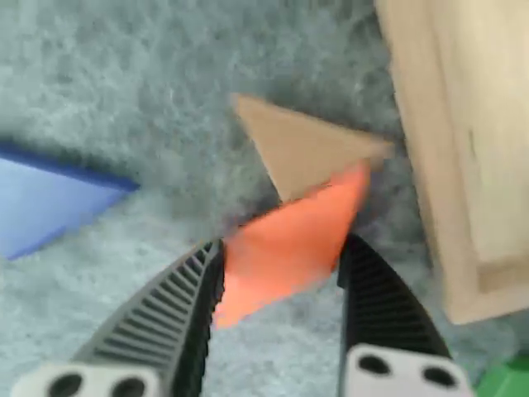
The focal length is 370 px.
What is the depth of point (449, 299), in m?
0.120
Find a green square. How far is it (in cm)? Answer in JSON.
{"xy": [508, 381], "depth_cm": 13.2}
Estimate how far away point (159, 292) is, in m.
0.095
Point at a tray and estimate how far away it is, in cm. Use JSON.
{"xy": [463, 165], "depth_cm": 11.0}
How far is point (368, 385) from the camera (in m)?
0.068
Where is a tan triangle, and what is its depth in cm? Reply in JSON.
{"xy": [302, 145], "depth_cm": 11.0}
